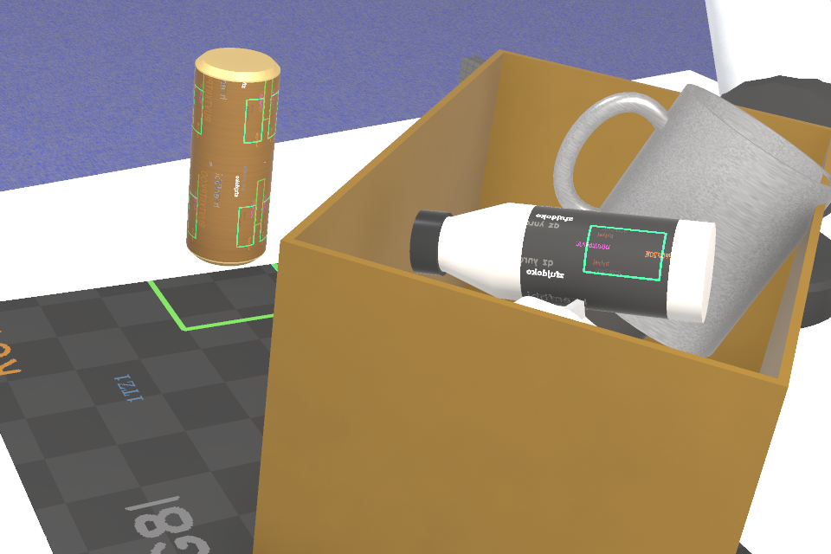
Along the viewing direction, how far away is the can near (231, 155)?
797 millimetres.
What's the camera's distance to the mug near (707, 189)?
It's roughly 599 millimetres from the lens.
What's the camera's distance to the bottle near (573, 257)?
Roughly 558 millimetres.
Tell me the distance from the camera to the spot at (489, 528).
Depth: 526 millimetres.
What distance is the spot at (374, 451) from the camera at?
Close to 531 millimetres.
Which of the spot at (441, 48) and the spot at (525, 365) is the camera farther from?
My answer is the spot at (441, 48).
